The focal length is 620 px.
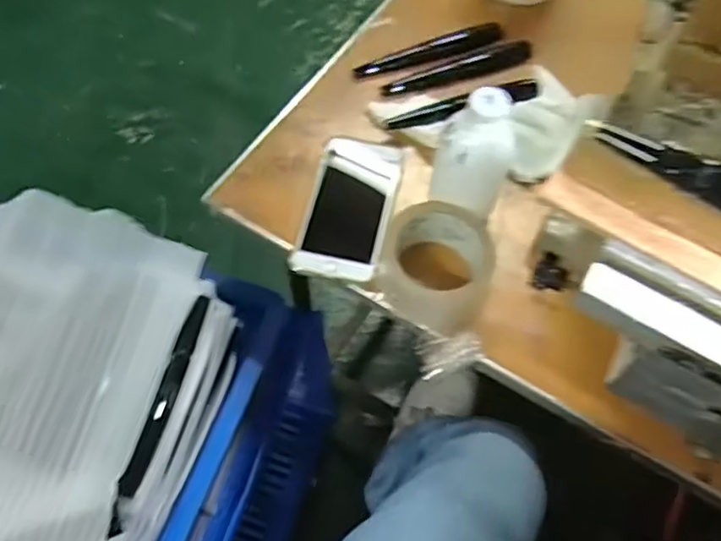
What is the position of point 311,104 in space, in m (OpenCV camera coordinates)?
(-0.052, -0.177, 0.660)

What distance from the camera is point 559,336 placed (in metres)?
0.528

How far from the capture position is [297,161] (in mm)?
630

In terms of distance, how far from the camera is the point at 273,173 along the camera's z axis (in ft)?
2.060

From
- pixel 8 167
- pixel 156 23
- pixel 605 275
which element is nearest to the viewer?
pixel 605 275

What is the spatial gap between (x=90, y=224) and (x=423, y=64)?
407 millimetres

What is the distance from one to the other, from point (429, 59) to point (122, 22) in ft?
4.187

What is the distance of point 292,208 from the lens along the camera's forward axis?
24.57 inches

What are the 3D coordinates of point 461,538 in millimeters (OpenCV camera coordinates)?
(78, 207, 478)

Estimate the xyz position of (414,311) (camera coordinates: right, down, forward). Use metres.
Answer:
(0.047, 0.036, 0.539)

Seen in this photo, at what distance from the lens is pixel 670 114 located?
0.481 meters

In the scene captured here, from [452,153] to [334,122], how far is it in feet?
0.620

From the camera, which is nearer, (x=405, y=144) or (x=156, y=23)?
(x=405, y=144)

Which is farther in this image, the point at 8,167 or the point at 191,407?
the point at 8,167

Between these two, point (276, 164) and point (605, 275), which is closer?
point (605, 275)

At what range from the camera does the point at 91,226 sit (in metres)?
0.447

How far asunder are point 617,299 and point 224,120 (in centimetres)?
126.1

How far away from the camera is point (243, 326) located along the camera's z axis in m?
0.637

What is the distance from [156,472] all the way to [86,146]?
1248 millimetres

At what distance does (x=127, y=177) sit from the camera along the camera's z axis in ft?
4.755

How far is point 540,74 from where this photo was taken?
0.672 m

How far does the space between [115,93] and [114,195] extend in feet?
1.032

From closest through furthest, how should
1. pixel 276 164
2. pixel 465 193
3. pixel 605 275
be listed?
pixel 605 275 → pixel 465 193 → pixel 276 164
